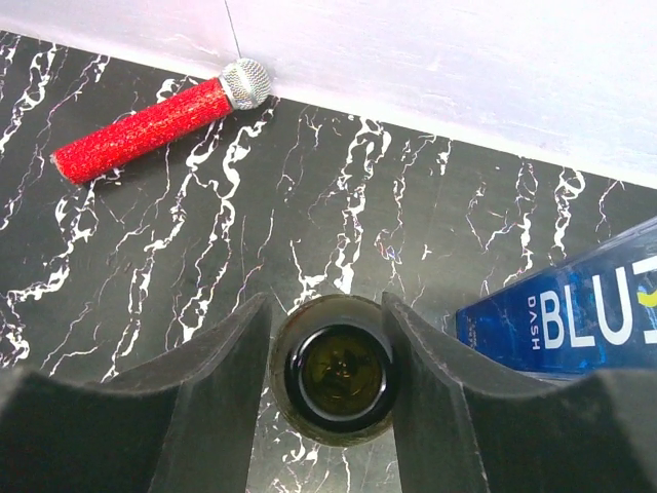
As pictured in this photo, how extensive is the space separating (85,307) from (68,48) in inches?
12.58

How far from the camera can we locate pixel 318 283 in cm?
39.5

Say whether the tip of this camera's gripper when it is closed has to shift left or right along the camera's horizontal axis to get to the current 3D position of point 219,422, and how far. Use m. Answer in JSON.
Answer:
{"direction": "left", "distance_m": 0.021}

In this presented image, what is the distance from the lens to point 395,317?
120 mm

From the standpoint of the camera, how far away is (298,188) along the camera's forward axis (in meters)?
0.423

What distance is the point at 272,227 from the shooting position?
0.412 meters

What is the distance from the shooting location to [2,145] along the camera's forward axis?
446mm

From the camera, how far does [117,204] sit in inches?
16.66

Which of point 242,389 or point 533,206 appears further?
point 533,206

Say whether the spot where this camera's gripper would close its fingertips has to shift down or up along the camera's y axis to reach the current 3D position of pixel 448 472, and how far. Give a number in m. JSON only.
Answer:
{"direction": "down", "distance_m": 0.019}

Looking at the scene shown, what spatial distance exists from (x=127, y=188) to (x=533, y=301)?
1.309ft

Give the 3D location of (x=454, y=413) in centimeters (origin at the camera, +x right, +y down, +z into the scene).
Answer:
(2.0, 2.6, 6.5)

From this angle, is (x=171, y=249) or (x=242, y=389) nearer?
(x=242, y=389)

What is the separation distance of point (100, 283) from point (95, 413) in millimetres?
411

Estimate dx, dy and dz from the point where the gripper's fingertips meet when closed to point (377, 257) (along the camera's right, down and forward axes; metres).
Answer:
(0.049, -0.013, 0.251)

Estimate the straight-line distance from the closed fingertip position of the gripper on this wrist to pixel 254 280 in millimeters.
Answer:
259

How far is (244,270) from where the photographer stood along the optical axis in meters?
0.401

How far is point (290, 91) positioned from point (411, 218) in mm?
196

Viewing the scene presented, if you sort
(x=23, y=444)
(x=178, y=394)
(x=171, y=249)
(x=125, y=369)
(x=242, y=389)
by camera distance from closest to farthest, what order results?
(x=23, y=444) → (x=178, y=394) → (x=242, y=389) → (x=125, y=369) → (x=171, y=249)

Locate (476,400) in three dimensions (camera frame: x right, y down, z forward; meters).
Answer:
(0.021, 0.021, 0.057)

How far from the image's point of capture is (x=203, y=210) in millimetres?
419

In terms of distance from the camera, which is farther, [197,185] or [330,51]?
[197,185]

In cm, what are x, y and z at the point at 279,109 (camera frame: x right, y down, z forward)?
(-5.5, -15.8, 44.9)

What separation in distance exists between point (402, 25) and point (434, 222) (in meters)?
0.182

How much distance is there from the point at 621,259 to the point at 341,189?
293 millimetres

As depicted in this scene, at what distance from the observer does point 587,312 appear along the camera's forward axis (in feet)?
0.576

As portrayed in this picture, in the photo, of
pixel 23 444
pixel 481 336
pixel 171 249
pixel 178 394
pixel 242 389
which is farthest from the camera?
pixel 171 249
